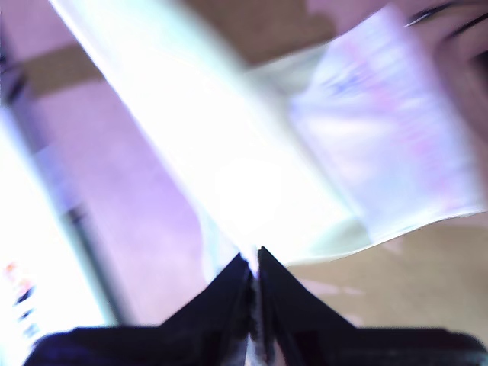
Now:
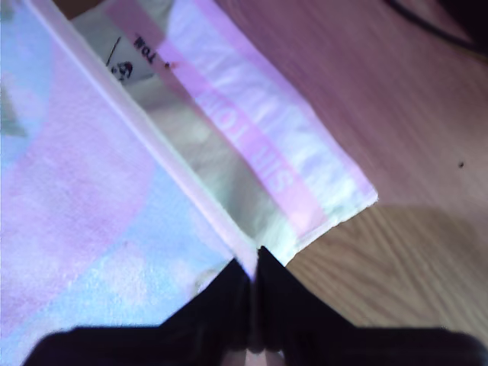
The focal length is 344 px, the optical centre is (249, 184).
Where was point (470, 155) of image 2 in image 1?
out of view
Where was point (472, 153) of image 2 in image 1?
out of view
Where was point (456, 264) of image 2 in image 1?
[475, 305]
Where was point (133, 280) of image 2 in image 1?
hidden
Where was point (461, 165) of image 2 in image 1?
out of view
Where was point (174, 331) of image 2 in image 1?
on the gripper
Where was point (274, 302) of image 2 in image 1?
on the gripper
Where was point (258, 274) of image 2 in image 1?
on the gripper
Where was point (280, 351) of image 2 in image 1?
on the gripper
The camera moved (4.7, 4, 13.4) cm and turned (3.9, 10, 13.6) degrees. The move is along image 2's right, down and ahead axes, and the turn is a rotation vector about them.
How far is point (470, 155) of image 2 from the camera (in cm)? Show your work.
In image 1: out of view, so can't triangulate
Depth ≈ 23.1 cm
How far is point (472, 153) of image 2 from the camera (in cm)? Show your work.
In image 1: out of view, so can't triangulate
Depth ≈ 23.1 cm
